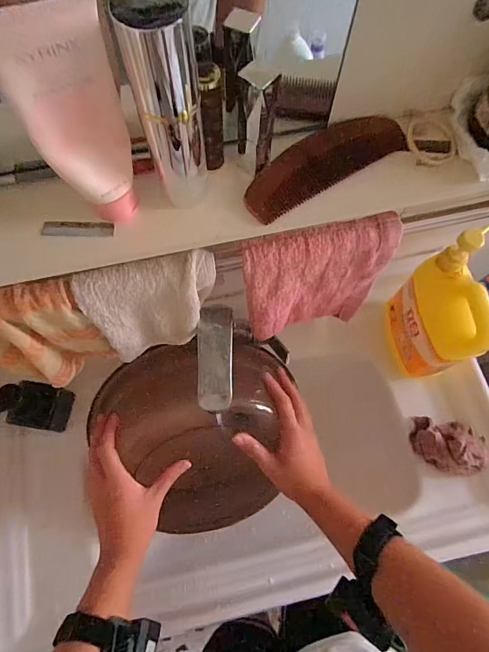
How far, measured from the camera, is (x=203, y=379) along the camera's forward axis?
0.435 meters

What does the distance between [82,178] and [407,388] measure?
1.951 ft

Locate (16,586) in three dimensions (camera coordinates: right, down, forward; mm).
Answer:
(-322, 369, 538)

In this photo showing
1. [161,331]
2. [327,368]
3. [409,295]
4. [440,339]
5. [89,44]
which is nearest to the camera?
[89,44]

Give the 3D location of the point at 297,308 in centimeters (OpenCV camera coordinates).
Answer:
(7.2, -2.3, 51.4)

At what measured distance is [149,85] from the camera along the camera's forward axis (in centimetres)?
22.1

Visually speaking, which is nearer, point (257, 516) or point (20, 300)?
point (20, 300)

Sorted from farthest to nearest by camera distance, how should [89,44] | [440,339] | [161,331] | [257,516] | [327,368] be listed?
[327,368], [257,516], [440,339], [161,331], [89,44]

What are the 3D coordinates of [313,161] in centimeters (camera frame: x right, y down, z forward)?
(5.9, -14.1, 32.6)

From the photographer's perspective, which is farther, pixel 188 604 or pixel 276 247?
pixel 188 604

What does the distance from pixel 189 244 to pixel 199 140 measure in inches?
3.09

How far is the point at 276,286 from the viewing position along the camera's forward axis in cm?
42.5

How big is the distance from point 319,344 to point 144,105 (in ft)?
1.705

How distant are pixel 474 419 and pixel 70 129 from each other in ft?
2.170

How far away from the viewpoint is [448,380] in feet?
2.078

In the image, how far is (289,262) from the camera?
15.35 inches

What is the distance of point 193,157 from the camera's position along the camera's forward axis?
28.0 cm

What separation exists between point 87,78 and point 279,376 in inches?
16.47

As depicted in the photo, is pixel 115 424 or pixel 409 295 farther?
pixel 409 295

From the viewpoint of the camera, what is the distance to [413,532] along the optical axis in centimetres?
62.8

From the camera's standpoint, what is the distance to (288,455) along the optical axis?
48.7cm

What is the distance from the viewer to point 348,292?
49.7 centimetres

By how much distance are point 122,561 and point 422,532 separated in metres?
0.478
